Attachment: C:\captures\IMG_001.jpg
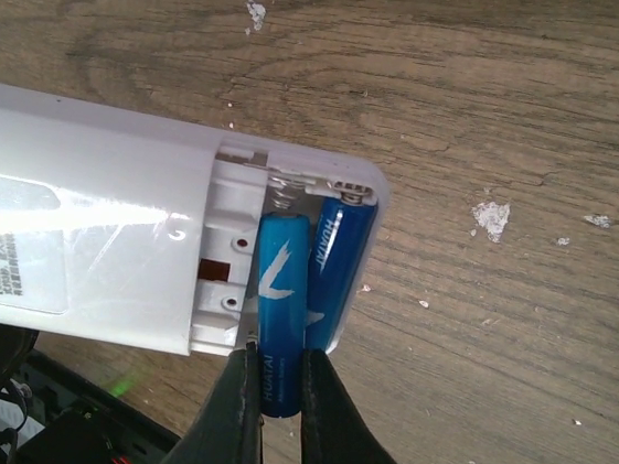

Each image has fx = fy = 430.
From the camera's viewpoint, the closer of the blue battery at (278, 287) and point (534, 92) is the blue battery at (278, 287).
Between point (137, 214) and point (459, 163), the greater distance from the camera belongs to point (459, 163).
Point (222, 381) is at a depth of eight centimetres.
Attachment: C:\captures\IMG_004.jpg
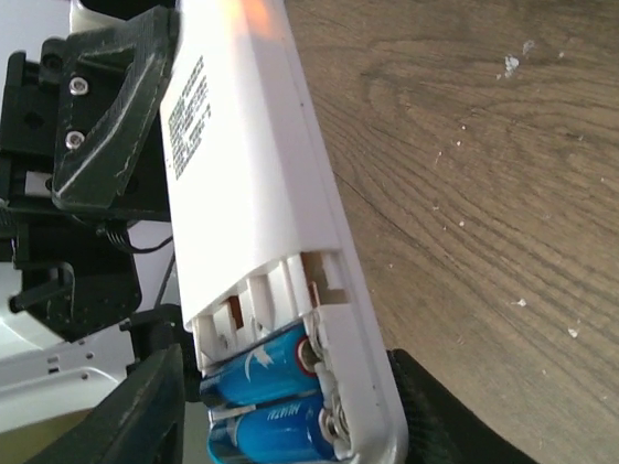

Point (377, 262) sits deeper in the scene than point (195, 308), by twenty-eight centimetres.
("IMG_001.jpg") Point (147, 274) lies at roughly nine centimetres from the camera.
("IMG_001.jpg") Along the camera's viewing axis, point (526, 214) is twenty-one centimetres out.
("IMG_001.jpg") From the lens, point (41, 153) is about seven centimetres away.
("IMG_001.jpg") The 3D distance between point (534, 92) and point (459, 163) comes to four centimetres.
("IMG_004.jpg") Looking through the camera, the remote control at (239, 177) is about eight centimetres away.
